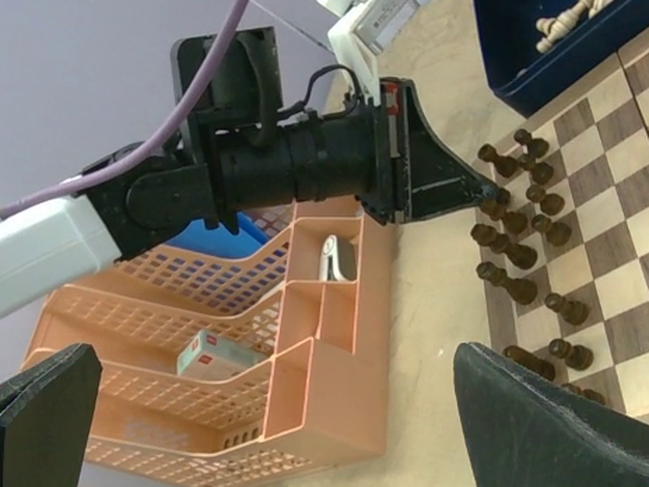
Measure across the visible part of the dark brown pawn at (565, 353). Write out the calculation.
Actual size: about 2.7 cm
Opposite edges: (549, 347), (590, 362)
Apparent size = sqrt((590 - 549)^2 + (362 - 347)^2) = 44 px
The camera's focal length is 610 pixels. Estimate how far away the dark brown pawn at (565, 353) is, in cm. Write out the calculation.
Distance = focal length * actual size / apparent size = 610 * 2.7 / 44 = 37.4 cm
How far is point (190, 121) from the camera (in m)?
0.39
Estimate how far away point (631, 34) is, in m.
0.43
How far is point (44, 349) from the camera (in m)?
0.71
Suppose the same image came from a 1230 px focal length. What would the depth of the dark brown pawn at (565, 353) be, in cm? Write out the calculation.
Distance = focal length * actual size / apparent size = 1230 * 2.7 / 44 = 75.5 cm
